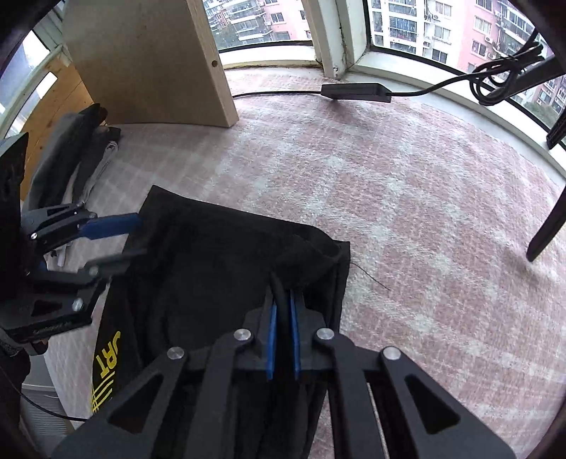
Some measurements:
Prompt: Would you say the surface at 278,162 or the surface at 165,143 is farther from the camera? Answer in a sentence.
Response: In this photo, of the surface at 278,162 and the surface at 165,143, the more distant one is the surface at 165,143.

Prompt: Let me know the depth of the surface at 307,277. Tell me briefly.
Response: The depth at the surface at 307,277 is 132mm.

Prompt: Less than 280mm from the camera: is that where the surface at 168,183 is? Reply YES or NO.
Response: YES

Prompt: what is distance of the surface at 180,351 to the camera
Tell me briefly.
Response: Measured from the camera, the surface at 180,351 is 64mm away.

Prompt: Which of these two is further from the camera: the surface at 439,208, the surface at 192,217? Answer in a sentence.
Response: Between the surface at 439,208 and the surface at 192,217, the object deeper in the scene is the surface at 192,217.

